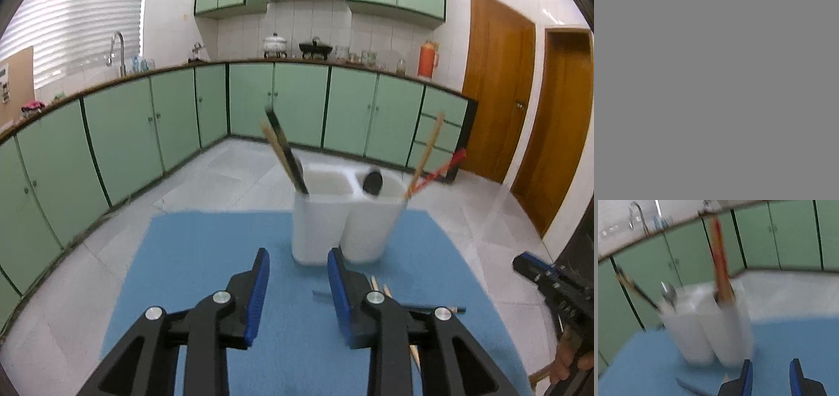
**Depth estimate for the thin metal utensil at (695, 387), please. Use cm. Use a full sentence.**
The camera is separated from the thin metal utensil at (695, 387) by 32.1cm.

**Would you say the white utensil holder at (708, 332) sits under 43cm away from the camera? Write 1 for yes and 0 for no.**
1

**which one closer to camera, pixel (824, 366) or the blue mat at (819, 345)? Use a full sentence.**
Pixel (824, 366) and the blue mat at (819, 345) differ in depth, and the closer of them is pixel (824, 366).

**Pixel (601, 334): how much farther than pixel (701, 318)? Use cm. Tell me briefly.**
The front-to-back separation from pixel (701, 318) back to pixel (601, 334) is 104.0cm.

